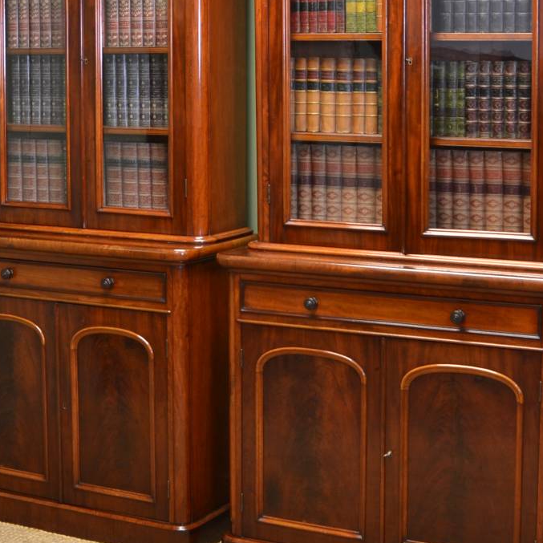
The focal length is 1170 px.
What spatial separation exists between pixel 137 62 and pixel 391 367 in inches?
49.0

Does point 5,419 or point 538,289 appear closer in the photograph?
point 538,289

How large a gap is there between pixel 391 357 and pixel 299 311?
11.9 inches

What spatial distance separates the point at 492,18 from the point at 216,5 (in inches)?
35.4

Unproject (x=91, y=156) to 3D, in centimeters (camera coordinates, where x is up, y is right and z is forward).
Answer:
(37, -58, 372)

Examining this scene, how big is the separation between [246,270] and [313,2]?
0.80 metres

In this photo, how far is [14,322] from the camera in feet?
12.7

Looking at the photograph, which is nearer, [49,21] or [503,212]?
[503,212]

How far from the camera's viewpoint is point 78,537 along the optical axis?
3.84 metres

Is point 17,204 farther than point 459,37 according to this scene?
Yes

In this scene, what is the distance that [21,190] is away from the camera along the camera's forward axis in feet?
12.7

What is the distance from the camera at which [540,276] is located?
3.07 m

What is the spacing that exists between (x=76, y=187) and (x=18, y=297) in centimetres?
42

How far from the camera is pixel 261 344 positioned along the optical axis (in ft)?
11.4

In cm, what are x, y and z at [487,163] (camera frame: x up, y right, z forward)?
(30, 59, 319)

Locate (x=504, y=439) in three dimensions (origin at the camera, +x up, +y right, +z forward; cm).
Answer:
(-46, 63, 320)

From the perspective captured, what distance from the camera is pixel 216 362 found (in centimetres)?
375

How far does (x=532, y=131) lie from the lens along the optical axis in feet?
10.2

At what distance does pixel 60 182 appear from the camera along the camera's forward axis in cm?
381

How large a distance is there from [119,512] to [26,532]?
35 centimetres

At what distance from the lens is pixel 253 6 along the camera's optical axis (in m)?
3.78
